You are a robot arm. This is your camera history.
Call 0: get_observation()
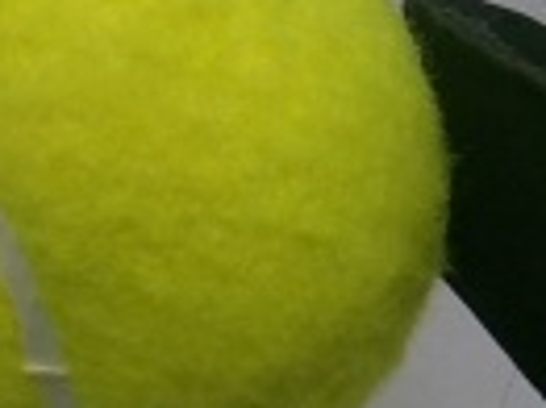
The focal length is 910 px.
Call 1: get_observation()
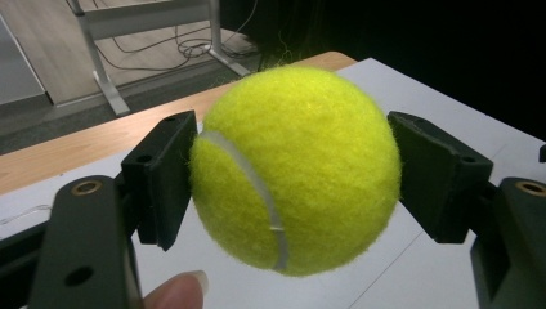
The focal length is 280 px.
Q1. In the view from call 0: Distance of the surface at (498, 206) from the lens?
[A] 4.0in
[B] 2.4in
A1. [A]

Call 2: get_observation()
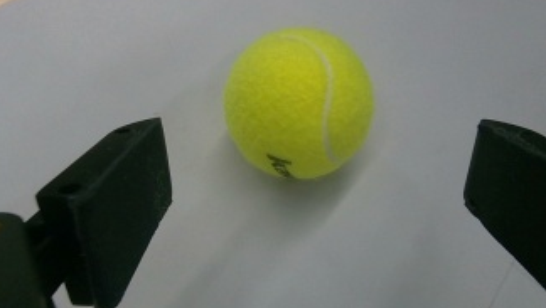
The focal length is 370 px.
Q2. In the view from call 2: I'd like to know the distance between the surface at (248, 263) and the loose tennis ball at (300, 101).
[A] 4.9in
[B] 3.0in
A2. [B]

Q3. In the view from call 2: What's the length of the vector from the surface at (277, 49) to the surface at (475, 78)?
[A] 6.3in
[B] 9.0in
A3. [A]

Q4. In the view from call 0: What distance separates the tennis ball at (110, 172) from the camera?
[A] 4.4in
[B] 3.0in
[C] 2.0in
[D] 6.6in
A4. [B]

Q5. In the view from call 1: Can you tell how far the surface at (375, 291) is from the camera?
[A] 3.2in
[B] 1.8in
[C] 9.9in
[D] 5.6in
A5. [C]

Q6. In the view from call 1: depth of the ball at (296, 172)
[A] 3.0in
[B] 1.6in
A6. [A]

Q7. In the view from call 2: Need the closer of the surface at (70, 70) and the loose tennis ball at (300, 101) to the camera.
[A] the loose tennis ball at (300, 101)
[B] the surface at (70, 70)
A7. [A]

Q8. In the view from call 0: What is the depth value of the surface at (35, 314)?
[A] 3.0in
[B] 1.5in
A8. [A]

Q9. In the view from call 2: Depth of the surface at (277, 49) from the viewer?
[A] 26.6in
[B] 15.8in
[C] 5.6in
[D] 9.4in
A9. [C]

